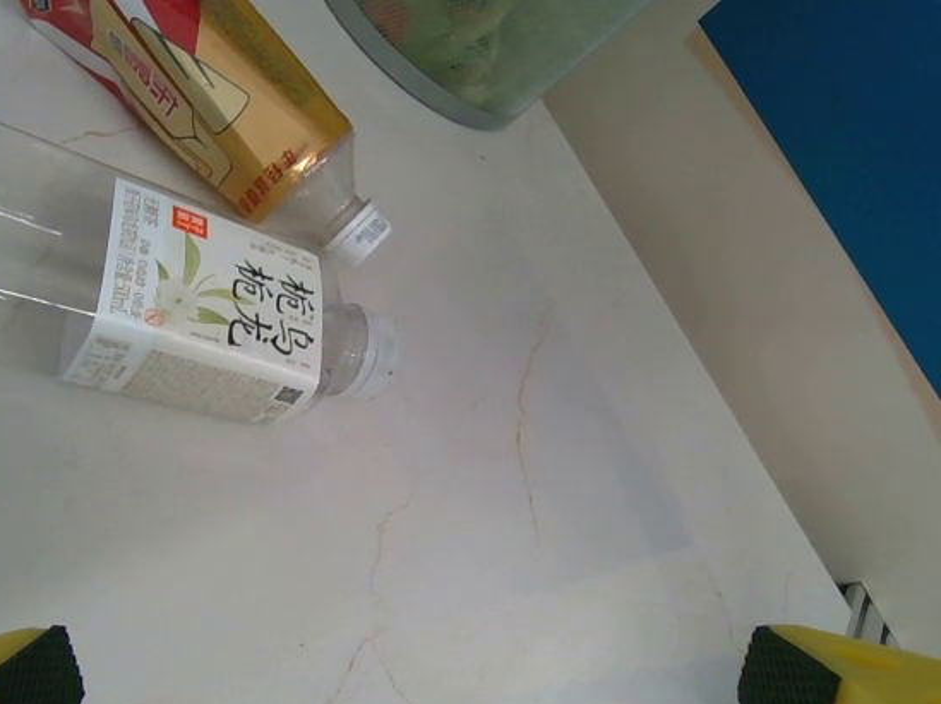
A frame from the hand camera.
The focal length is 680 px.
Input: Relative to the hand, does the white-labelled bottle located at (170, 292) fall on the left or right?
Output: Left
Input: what move, relative to the hand itself, reaches the amber bottle located at (213, 95)
Output: 7.5 centimetres to the left, 7.0 centimetres up, 22.6 centimetres forward
Input: vertical offset, wrist-cam image, gripper line to the white-labelled bottle located at (170, 292)
Output: 1.2 centimetres up
Input: What's the approach distance from the fingertips to the white-labelled bottle located at (170, 292)?
Output: 14.4 centimetres
